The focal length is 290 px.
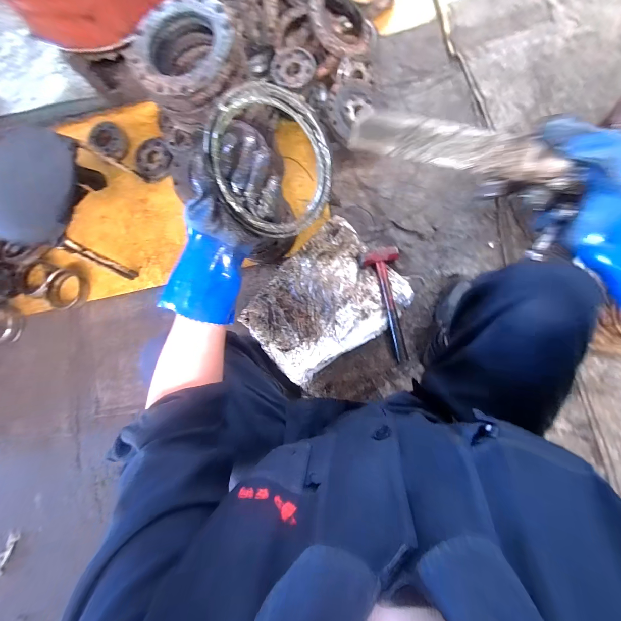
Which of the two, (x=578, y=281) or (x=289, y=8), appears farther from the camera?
(x=289, y=8)

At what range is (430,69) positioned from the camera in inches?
35.41

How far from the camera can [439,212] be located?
0.841 meters

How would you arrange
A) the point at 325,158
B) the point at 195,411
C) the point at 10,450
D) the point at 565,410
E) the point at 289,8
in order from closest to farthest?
1. the point at 325,158
2. the point at 195,411
3. the point at 565,410
4. the point at 289,8
5. the point at 10,450

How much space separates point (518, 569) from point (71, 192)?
102.4cm

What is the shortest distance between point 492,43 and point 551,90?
228mm

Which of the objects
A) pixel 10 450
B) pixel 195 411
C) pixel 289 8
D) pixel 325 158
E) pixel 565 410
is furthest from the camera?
pixel 10 450

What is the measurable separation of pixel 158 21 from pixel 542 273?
2.531 feet

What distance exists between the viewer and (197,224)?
360 mm

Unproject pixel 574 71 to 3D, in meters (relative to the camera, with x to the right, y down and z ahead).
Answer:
(0.731, -0.661, 0.803)

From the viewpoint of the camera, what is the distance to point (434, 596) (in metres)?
0.162

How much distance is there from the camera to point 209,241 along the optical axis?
1.186ft

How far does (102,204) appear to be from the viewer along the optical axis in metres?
1.047

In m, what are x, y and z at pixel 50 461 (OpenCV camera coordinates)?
(-0.864, 0.502, 0.963)

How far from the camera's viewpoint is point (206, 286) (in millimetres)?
371

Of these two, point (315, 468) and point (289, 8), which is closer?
point (315, 468)

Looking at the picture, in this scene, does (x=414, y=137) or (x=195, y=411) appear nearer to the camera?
(x=414, y=137)

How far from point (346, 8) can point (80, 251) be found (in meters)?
1.023

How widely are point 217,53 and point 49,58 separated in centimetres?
108.8

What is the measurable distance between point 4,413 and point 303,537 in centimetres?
145.6

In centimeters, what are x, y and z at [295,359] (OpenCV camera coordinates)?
(-4.1, 13.4, 80.1)

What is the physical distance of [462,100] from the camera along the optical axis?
86.6cm

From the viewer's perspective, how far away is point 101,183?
88.0 cm
